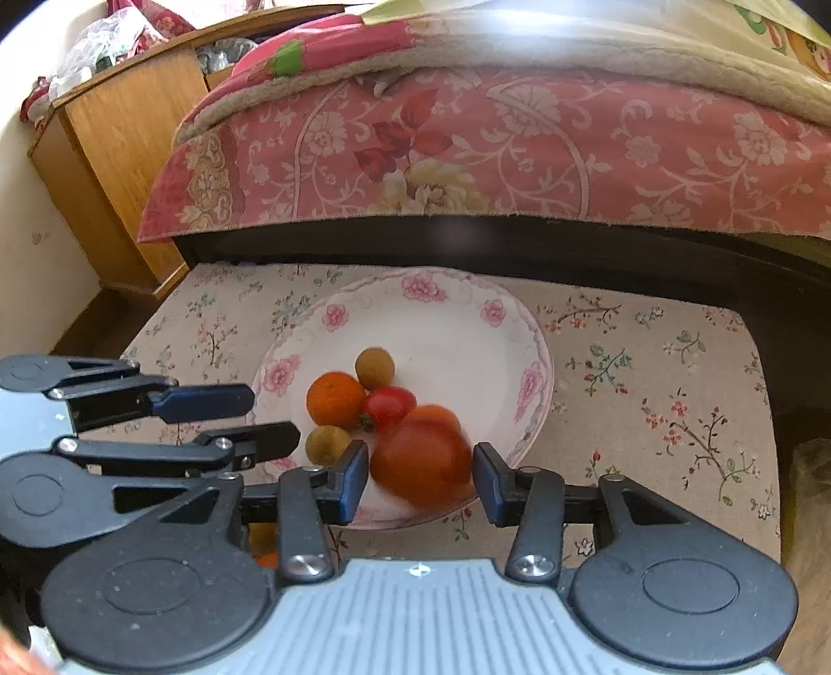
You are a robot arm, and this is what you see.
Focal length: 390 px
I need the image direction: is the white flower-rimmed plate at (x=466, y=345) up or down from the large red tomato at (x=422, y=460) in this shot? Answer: up
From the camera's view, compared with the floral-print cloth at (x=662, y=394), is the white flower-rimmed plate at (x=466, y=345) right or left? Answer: left
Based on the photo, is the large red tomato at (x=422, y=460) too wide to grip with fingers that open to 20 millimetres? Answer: yep
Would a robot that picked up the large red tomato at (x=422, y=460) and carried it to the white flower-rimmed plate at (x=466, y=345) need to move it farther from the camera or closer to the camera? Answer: farther
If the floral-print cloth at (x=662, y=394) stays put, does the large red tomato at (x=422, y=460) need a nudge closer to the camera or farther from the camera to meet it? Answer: farther
